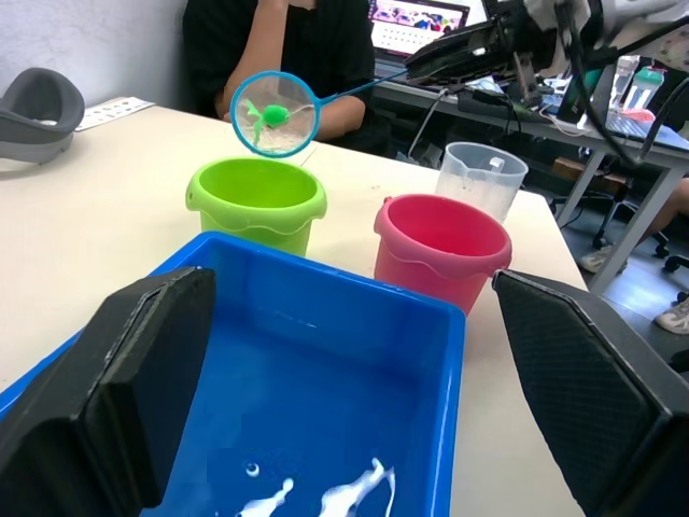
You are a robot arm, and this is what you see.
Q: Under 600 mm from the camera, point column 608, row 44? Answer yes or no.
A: Yes.
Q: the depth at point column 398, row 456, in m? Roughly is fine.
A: 0.24 m.
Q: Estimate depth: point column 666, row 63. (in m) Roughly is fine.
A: 0.36 m.
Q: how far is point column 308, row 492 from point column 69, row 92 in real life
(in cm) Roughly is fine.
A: 63 cm.
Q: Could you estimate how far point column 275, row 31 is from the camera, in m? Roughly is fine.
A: 0.93 m.
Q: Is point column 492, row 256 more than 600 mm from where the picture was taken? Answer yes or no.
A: No.
